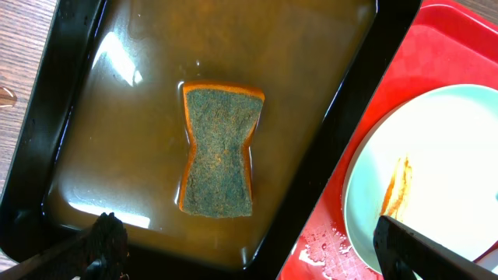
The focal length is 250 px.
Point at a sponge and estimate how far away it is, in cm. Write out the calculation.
Location: (219, 152)
Endpoints: (209, 217), (224, 84)
Size in pixels = √((224 - 209)² + (217 - 84)²) = 134 px
Actual size ≈ 9.3 cm
Depth = focal length × actual size / size in pixels = 250 × 9.3 / 134 = 17.4 cm
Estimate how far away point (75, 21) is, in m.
0.143
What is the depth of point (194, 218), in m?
0.207
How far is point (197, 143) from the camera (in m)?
0.168
